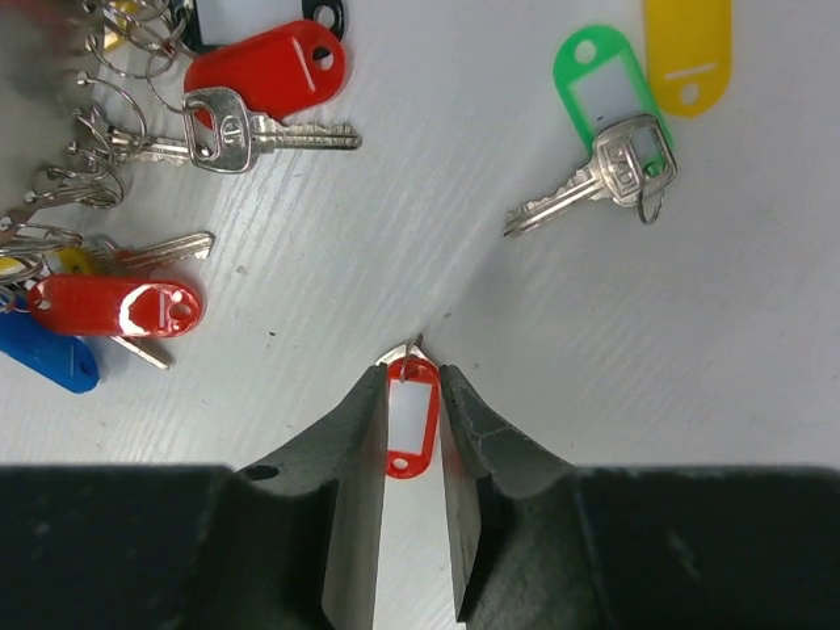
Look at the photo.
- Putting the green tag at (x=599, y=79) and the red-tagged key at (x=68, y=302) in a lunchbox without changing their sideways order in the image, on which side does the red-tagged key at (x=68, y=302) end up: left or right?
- left
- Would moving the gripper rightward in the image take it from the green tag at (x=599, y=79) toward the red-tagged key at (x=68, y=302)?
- no
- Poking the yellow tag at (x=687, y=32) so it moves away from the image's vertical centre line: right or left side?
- left
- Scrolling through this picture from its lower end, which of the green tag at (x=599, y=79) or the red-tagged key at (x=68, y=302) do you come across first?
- the red-tagged key
